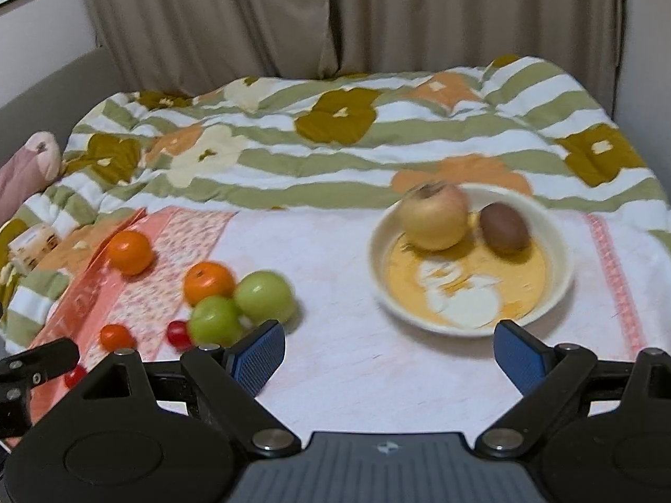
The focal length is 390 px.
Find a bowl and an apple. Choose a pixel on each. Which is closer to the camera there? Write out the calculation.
Bowl: at (544, 231), depth ≈ 38.6 cm
Apple: at (262, 295), depth ≈ 33.3 cm
Compare the depths: 33.3 < 38.6
Closer to the camera: apple
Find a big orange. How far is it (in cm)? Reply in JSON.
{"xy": [207, 278], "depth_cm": 35.8}
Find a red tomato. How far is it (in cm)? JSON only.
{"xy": [177, 337], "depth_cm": 33.3}
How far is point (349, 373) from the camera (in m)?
0.315
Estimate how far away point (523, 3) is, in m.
1.160
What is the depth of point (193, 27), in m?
1.310
